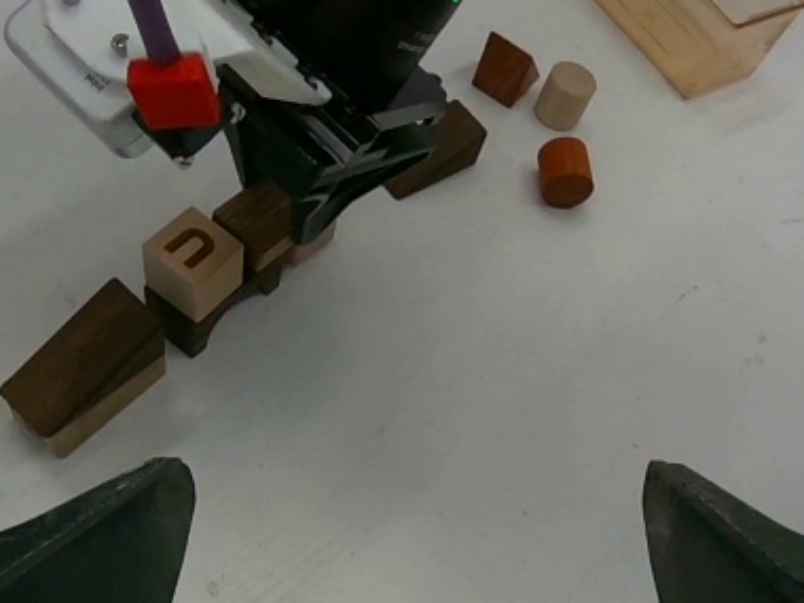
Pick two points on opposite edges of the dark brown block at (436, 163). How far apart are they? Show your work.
True size ≈ 5.4 cm
Edge pixels: (413, 193), (473, 119)
Apparent size = √((473 - 413)² + (193 - 119)²) = 95 px
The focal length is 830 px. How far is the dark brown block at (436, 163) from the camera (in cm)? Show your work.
Depth = focal length · true size / apparent size = 830 · 5.4 / 95 = 47.2 cm
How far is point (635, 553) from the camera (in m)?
0.397
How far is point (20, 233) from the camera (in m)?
0.392
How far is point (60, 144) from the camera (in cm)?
42.1
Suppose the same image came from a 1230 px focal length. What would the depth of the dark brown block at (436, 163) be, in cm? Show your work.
Depth = focal length · true size / apparent size = 1230 · 5.4 / 95 = 69.9 cm
